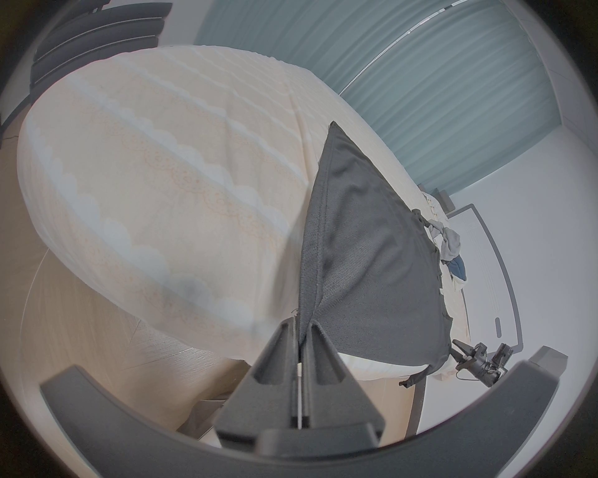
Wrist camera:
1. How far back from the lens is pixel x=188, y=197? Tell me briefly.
It's about 94 mm away.
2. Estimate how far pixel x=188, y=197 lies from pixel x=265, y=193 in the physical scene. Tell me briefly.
My estimate is 62 mm.
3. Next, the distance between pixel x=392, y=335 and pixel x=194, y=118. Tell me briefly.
I get 331 mm.
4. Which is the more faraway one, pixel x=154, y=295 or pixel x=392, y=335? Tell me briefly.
Pixel x=392, y=335, it's more distant.
